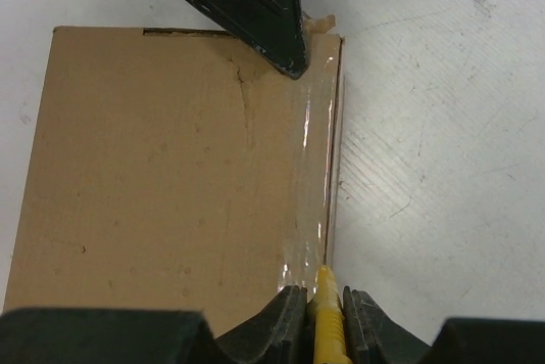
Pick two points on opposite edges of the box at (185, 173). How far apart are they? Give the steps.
Physical span ≈ 17.7 cm
Endpoints: (32, 156), (334, 191)
Span in pixels = √((334 − 32)² + (191 − 156)²) = 304 px
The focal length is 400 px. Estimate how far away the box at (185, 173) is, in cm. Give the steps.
Distance = focal length × physical span ÷ span in pixels = 400 × 17.7 ÷ 304 = 23.3 cm
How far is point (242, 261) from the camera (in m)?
0.212
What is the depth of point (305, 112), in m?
0.223
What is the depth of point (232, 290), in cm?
21.0
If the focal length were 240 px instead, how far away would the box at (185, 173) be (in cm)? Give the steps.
Distance = focal length × physical span ÷ span in pixels = 240 × 17.7 ÷ 304 = 14.0 cm
